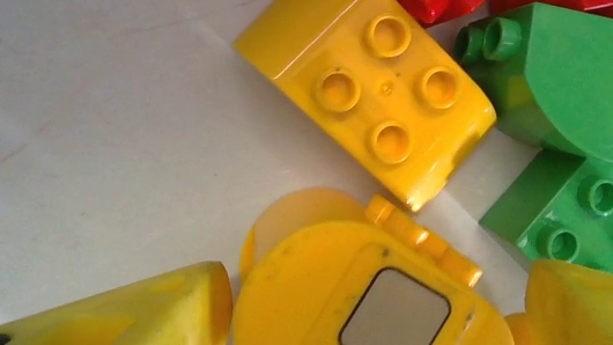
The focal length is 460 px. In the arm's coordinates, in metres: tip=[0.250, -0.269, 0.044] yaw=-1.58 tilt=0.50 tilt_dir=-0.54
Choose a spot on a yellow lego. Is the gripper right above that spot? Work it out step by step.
Yellow lego: at (338, 45)
Where the gripper would land: (378, 284)
Gap right in the picture ~ -0.006 m
Gap up in the picture ~ 0.049 m
Picture right, in the arm's axes = (cos(yaw), sin(yaw)) = (cos(-1.58), sin(-1.58)) = (-0.009, -1.000)
Picture up, in the arm's axes = (-sin(yaw), cos(yaw)) = (1.000, -0.009)
Move = gap right * picture right + gap up * picture up = -0.006 * (-0.009, -1.000) + 0.049 * (1.000, -0.009) = (0.049, 0.006) m
New position = tip + move = (0.250, -0.269) + (0.049, 0.006) = (0.299, -0.263) m
Distance to move = sqrt(0.049**2 + 0.006**2) = 0.049 m
Lined up (within 0.02 m)? 0.049 >= 0.02, so no
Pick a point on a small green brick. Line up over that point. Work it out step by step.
Small green brick: at (592, 213)
Where the gripper would land: (378, 284)
Gap right in the picture ~ 0.057 m
Gap up in the picture ~ 0.010 m
Picture right, in the arm's axes = (cos(yaw), sin(yaw)) = (cos(-1.58), sin(-1.58)) = (-0.009, -1.000)
Picture up, in the arm's axes = (-sin(yaw), cos(yaw)) = (1.000, -0.009)
Move = gap right * picture right + gap up * picture up = 0.057 * (-0.009, -1.000) + 0.010 * (1.000, -0.009) = (0.009, -0.057) m
New position = tip + move = (0.250, -0.269) + (0.009, -0.057) = (0.259, -0.326) m
Distance to move = sqrt(0.009**2 + (-0.057)**2) = 0.058 m
Lined up before moving (within 0.02 m)? 0.058 >= 0.02, so no
